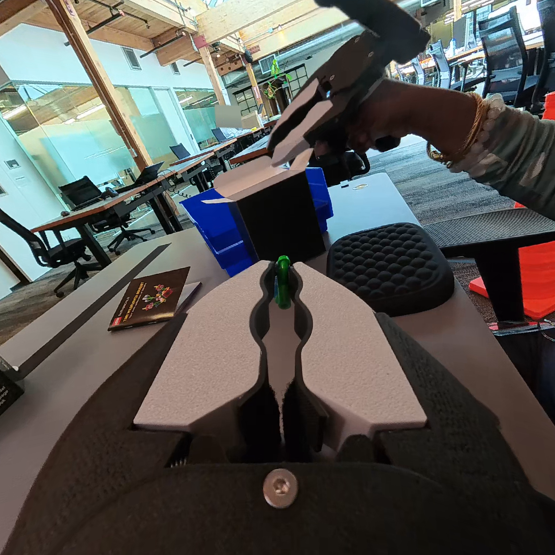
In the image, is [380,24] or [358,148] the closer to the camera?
[380,24]

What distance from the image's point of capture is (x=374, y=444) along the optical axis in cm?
6.0

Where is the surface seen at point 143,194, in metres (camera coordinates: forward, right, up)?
(2.881, -1.287, 0.792)

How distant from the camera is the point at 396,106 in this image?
32.6 cm

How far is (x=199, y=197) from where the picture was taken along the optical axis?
671 mm

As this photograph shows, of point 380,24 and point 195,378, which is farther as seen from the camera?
point 380,24

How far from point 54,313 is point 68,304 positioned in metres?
0.028

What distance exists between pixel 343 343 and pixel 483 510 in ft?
0.143

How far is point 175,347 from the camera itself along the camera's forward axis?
0.082 m

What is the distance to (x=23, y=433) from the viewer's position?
1.008 ft

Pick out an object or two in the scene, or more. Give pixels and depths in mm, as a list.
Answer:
- grey table (86,372): 372 mm
- black carton (280,217): 390 mm

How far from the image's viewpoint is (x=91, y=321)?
51.3cm

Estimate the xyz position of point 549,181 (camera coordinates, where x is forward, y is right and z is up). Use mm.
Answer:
(309, 290, 101)

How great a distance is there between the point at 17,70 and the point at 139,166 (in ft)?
6.681

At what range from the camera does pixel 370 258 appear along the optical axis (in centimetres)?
34.2

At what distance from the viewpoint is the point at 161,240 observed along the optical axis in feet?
2.875

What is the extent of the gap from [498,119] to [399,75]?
5915 mm

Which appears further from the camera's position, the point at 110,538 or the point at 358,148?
the point at 358,148
